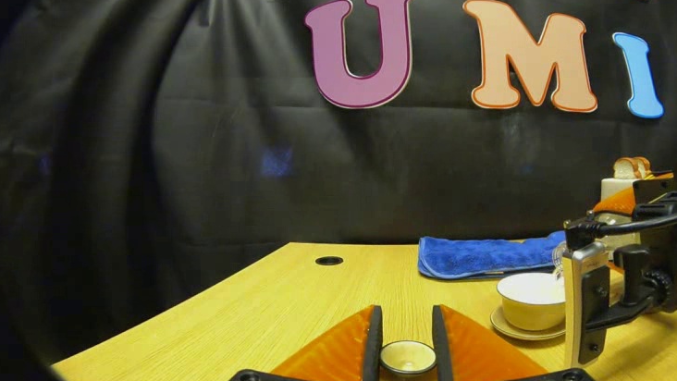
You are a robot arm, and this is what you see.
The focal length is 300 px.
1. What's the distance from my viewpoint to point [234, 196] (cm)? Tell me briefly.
From where the picture was taken, point [234, 196] is about 64.1 cm away.
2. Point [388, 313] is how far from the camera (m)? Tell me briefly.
The camera is separated from point [388, 313] by 0.315 m.
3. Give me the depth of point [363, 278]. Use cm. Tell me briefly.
In camera coordinates, point [363, 278] has a depth of 44.4 cm.
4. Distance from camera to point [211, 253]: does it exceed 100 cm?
No.
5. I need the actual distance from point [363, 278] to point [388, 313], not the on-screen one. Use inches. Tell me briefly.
The distance separating point [363, 278] and point [388, 313] is roughly 5.1 in.
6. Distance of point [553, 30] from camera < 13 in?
No.
